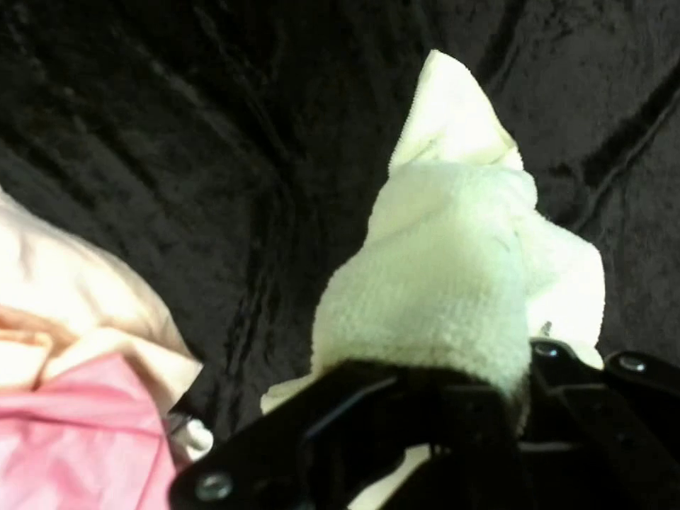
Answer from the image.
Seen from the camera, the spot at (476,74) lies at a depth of 359 millimetres.
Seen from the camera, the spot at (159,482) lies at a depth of 309 millimetres.
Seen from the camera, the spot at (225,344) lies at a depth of 367 millimetres.
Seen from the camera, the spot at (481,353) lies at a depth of 118 millimetres.
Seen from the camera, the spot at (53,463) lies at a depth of 274 millimetres.
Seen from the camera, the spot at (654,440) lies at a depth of 86 millimetres.
